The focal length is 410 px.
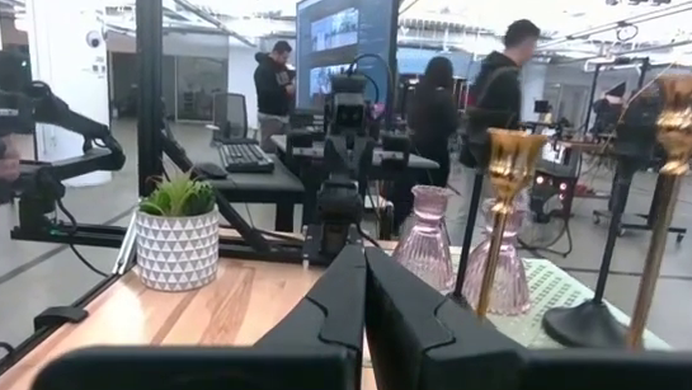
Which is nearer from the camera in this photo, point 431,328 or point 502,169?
point 431,328

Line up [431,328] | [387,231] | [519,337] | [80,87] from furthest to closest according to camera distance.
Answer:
[80,87]
[387,231]
[519,337]
[431,328]

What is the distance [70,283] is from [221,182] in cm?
178.8

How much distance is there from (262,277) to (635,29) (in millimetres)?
5867

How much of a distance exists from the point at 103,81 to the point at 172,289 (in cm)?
423.8

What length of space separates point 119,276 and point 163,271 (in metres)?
0.11

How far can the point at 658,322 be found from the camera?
2.48 m

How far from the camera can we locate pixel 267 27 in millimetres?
4842

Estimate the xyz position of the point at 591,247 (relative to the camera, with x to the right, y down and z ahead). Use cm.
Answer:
(215.2, 45.9, 373.8)

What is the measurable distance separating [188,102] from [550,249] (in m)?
4.20

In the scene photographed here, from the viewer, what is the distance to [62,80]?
3.64 metres

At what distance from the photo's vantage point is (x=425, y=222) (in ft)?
1.35

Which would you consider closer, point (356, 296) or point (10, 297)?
point (356, 296)

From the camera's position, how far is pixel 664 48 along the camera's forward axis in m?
4.98

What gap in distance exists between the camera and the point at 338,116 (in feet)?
2.11

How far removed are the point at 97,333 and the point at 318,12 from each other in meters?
1.31

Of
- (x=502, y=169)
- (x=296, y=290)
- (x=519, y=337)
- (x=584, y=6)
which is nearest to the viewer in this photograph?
(x=502, y=169)

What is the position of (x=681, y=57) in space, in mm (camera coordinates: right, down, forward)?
(3875, -1589, 4954)

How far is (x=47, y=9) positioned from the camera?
11.356ft

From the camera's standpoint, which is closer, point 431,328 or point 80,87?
point 431,328

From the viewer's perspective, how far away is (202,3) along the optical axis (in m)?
4.71

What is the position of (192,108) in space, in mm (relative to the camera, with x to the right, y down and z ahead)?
(-1885, -1056, 4941)

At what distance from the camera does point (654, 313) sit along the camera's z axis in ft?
8.47
